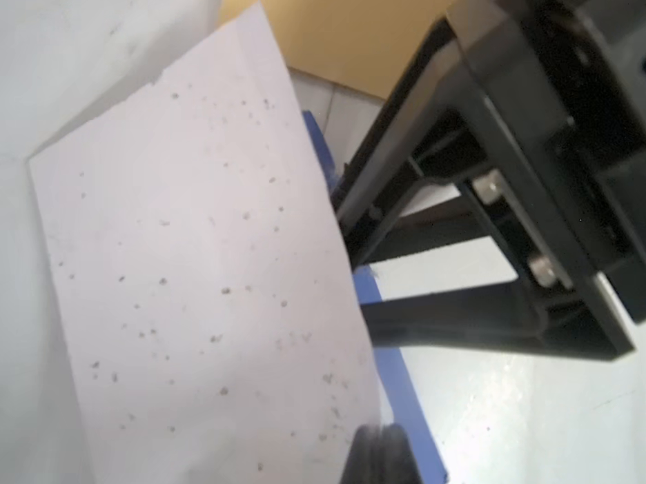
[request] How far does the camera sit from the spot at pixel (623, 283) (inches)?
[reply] 3.1
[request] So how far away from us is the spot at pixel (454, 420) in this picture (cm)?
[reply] 15.9
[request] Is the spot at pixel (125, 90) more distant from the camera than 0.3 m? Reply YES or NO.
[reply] NO
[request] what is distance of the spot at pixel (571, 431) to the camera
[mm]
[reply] 168
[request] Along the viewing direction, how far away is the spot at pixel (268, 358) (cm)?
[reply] 12.3
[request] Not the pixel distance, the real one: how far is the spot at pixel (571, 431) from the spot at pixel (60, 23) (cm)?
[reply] 21.8
